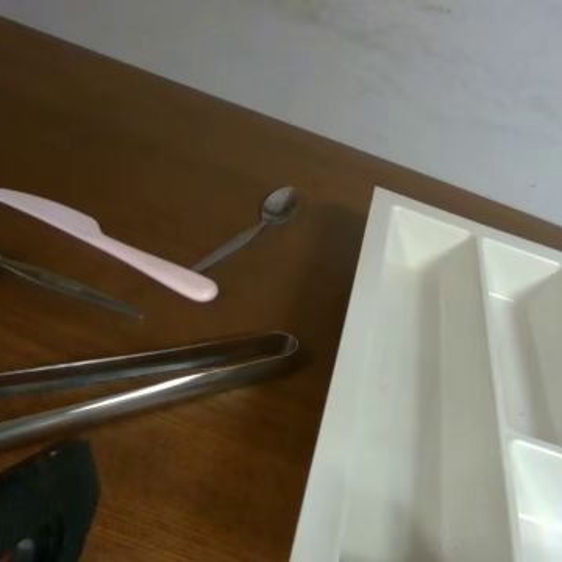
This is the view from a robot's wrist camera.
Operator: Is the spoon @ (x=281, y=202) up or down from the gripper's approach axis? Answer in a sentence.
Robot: For pointing at the spoon @ (x=281, y=202), the required vertical shift in the gripper's own frame is down.
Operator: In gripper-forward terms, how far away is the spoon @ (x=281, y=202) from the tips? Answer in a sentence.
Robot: Counting only the direction the gripper points, the spoon @ (x=281, y=202) is ahead of the jaw tips by 37.7 cm.
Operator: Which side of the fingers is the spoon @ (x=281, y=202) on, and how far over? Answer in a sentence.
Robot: Seen from the wrist camera, the spoon @ (x=281, y=202) is offset from the fingertips by 5.4 cm to the left.
